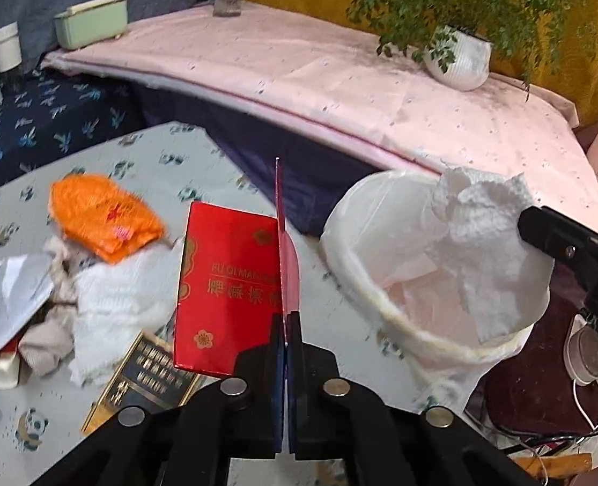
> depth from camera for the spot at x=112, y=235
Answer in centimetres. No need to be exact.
That's 24 cm.
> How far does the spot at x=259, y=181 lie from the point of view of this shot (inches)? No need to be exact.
The camera is 30 in from the spot at x=259, y=181.
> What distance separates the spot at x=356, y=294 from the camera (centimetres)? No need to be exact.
I'd say 27 cm.
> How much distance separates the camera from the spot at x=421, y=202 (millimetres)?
That's 417 mm.
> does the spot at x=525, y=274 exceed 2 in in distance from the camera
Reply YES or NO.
YES.
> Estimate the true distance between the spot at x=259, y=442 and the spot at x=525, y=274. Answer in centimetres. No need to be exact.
Just about 15 cm.
